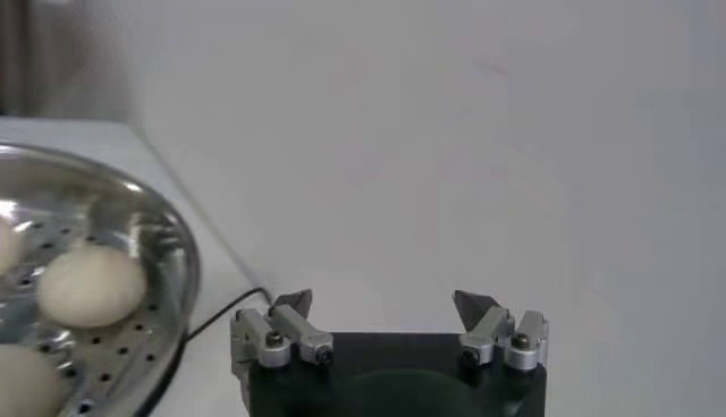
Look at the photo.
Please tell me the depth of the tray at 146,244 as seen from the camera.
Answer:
The camera is 14.6 inches from the tray at 146,244.
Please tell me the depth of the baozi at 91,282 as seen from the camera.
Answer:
The camera is 11.7 inches from the baozi at 91,282.
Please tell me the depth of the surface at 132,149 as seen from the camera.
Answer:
The camera is 29.9 inches from the surface at 132,149.
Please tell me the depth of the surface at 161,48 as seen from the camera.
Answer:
The camera is 28.4 inches from the surface at 161,48.
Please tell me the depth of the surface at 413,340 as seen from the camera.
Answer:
The camera is 6.3 inches from the surface at 413,340.
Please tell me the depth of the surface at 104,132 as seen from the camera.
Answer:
The camera is 30.1 inches from the surface at 104,132.
